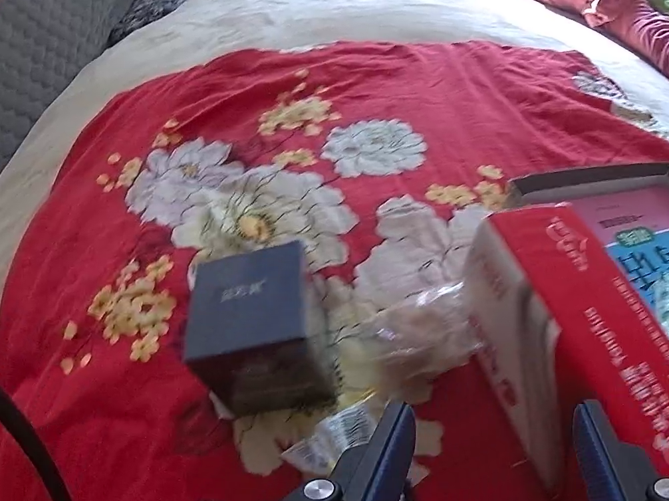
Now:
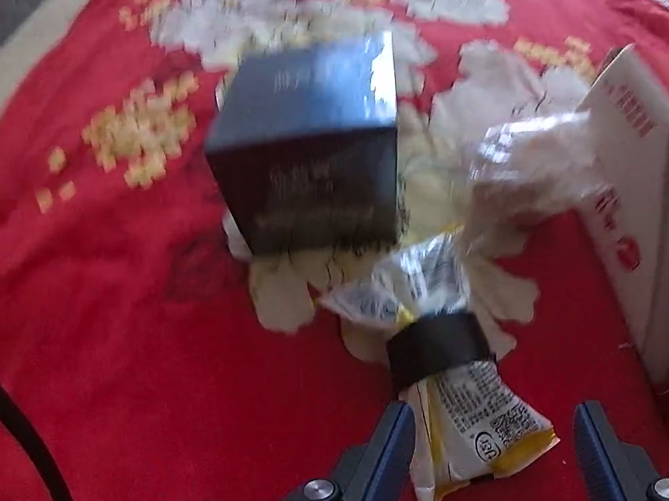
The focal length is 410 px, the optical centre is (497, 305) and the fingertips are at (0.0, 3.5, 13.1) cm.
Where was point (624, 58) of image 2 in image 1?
[483, 230]
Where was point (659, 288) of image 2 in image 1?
[531, 421]
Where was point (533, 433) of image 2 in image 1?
out of view
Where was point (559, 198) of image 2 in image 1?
[444, 359]
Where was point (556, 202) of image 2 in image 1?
[443, 363]
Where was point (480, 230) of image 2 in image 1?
[389, 391]
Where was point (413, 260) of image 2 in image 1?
[338, 424]
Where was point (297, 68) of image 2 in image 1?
[238, 283]
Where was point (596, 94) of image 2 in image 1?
[468, 262]
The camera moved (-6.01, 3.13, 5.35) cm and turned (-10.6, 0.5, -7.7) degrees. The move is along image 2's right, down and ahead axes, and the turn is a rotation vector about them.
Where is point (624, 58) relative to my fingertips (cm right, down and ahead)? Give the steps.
Match in image 1: (483, 230)
Lens distortion: too large to triangulate
Depth ~ 15.7 cm
Right of the camera ~ 5.9 cm
Down from the camera ~ -11.4 cm
From the fingertips = (right, down, depth) - fingertips = (5.9, -11.4, 15.7) - (0.0, 3.5, 13.1) = (5.9, -14.9, 2.6) cm
Between the fingers? no
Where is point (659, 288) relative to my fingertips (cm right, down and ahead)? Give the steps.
Match in image 1: (531, 421)
Lens distortion: small
Without the rotation = (531, 421) rotated by (10.6, -0.5, 7.7) degrees = (516, 346)
Parallax in x = 516 - 659 = -143 px
Pixels from centre = 516 - 497 = 19 px
Depth = (focal length * move right - pixels from centre * move ahead) / parallax = (410 * (-6.01) - 19 * 5.35) / (-143) = (-2464.1 - 101.65) / (-143) = -2565.75 / (-143) = 17.9 cm
Right of the camera ~ 7.5 cm
Down from the camera ~ -0.8 cm
From the fingertips = (right, down, depth) - fingertips = (7.5, -0.8, 17.9) - (0.0, 3.5, 13.1) = (7.5, -4.3, 4.8) cm
Between the fingers? no
